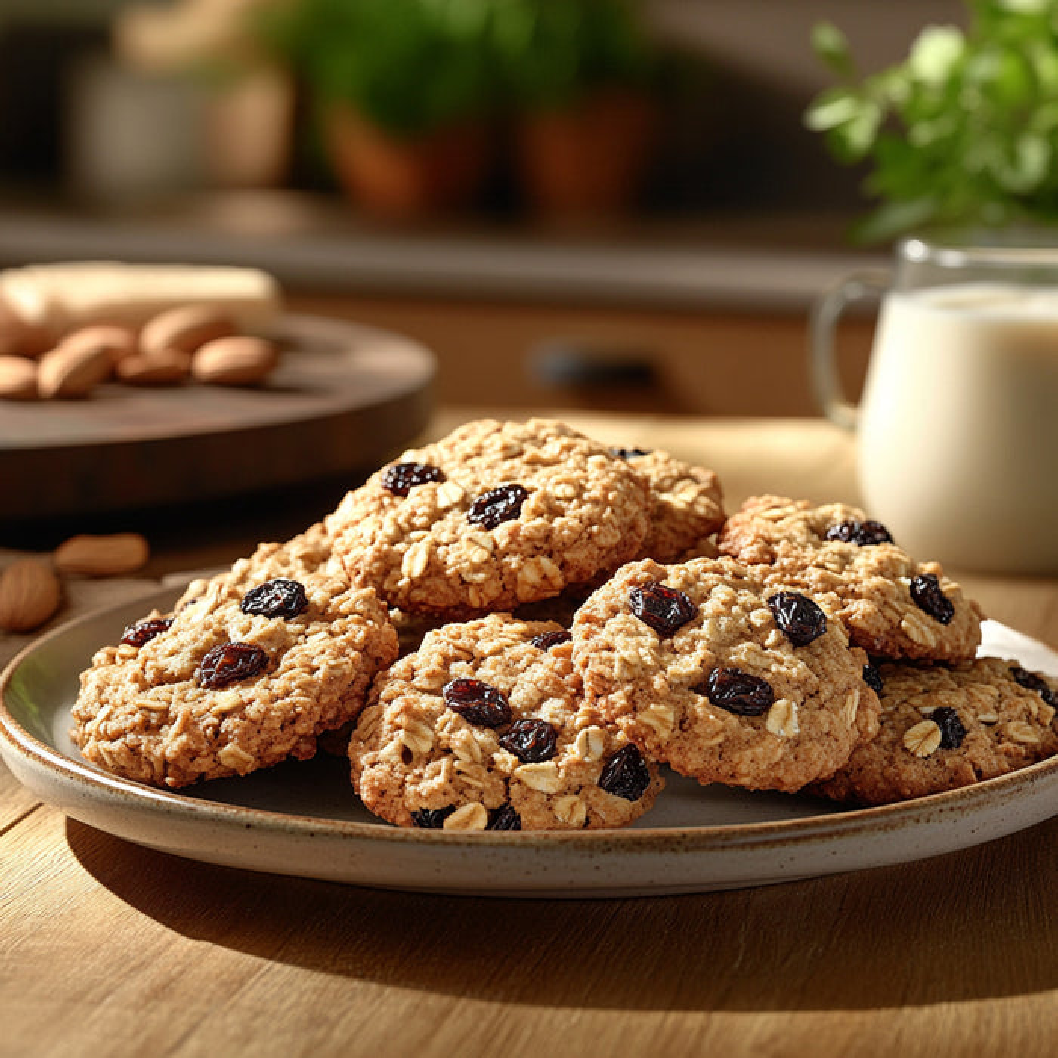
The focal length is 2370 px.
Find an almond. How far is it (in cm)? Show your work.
Pixel: (102, 553)
Opposite edges: (55, 558), (148, 550)
Apparent size = sqrt((148 - 55)^2 + (558 - 550)^2) = 93 px
True size: about 2.5 cm
Distance = focal length * true size / apparent size = 2370 * 2.5 / 93 = 63.7 cm
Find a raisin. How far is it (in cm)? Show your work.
Pixel: (738, 691)
Opposite edges: (706, 679), (771, 702)
Apparent size = sqrt((771 - 706)^2 + (702 - 679)^2) = 69 px
True size: about 1.3 cm
Distance = focal length * true size / apparent size = 2370 * 1.3 / 69 = 44.7 cm
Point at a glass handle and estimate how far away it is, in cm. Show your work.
Pixel: (827, 342)
Opposite edges: (827, 417), (854, 272)
Apparent size = sqrt((854 - 827)^2 + (417 - 272)^2) = 147 px
True size: about 4.6 cm
Distance = focal length * true size / apparent size = 2370 * 4.6 / 147 = 74.2 cm
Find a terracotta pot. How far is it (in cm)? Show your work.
Pixel: (407, 165)
Opposite edges: (328, 153), (485, 176)
Apparent size = sqrt((485 - 328)^2 + (176 - 153)^2) = 159 px
True size: about 9.7 cm
Distance = focal length * true size / apparent size = 2370 * 9.7 / 159 = 144.6 cm
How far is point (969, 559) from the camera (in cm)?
66.9
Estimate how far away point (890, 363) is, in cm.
68.2
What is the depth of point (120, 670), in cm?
48.9
